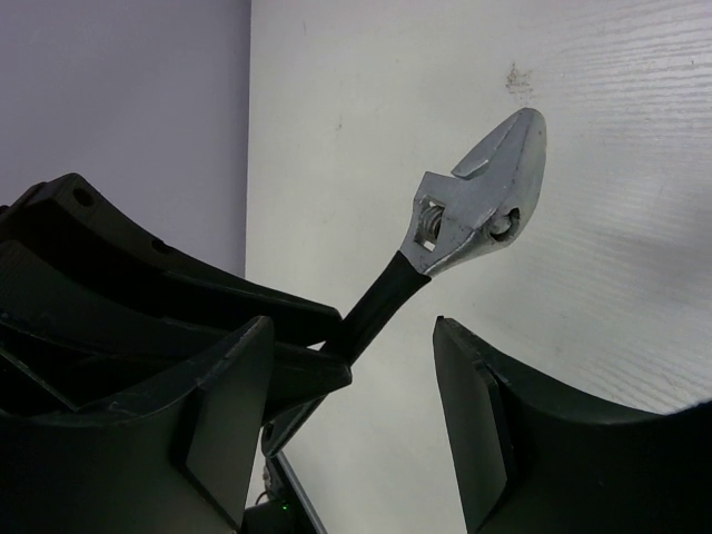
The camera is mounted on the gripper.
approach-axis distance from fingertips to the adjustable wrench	1cm
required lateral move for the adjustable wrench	right
